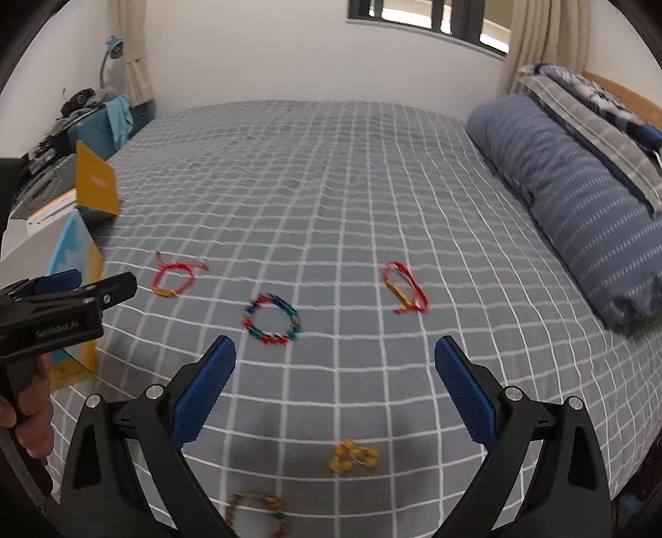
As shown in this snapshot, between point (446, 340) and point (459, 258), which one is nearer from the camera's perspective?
point (446, 340)

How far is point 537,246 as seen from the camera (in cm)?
41.3

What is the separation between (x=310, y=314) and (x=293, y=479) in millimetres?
177

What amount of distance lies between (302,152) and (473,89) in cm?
83.9

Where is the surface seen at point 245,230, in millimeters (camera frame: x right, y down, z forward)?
(-149, -62, 389)

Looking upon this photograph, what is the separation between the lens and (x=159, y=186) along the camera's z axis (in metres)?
0.507

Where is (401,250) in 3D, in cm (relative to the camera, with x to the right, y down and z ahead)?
(9.7, -2.8, 37.7)

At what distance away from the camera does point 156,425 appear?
0.048 metres

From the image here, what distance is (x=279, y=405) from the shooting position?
8.15 inches

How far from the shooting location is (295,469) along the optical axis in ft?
0.549

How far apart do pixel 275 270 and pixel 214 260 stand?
0.095 meters

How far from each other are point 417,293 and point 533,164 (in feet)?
1.673

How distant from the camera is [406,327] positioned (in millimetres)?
275

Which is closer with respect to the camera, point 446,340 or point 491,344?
point 446,340

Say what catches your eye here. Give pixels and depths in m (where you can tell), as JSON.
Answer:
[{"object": "brown bead string", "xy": [259, 513]}, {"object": "gold bar", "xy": [165, 293], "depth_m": 0.280}, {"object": "blue striped pillow", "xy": [579, 186]}, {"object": "white box", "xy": [25, 244]}, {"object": "multicoloured bead bracelet", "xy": [271, 320]}]

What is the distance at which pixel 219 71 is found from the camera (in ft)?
2.574

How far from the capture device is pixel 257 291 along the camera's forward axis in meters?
0.299

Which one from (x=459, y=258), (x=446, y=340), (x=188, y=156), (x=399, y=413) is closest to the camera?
(x=446, y=340)
